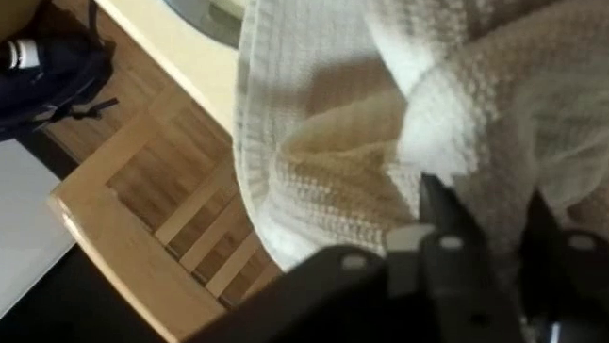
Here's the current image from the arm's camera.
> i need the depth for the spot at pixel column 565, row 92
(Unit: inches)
I'd say 5.6 in.
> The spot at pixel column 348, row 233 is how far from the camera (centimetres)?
17.4 cm or so.
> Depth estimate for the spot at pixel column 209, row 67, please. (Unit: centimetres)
It's 62.4 cm away.
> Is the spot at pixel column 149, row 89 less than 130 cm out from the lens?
no
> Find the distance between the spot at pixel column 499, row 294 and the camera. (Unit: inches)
4.1 in, roughly.
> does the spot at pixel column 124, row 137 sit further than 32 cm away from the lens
yes
